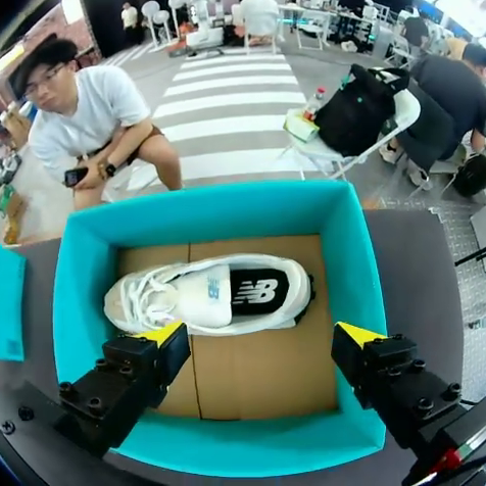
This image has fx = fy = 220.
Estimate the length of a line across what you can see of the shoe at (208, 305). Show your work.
True size ≈ 8.1 cm
Opposite edges: (202, 261), (213, 335)
Size in pixels = √((213 − 202)² + (335 − 261)²) = 75 px
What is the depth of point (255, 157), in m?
1.37
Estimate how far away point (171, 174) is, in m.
0.90
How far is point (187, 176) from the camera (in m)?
1.33
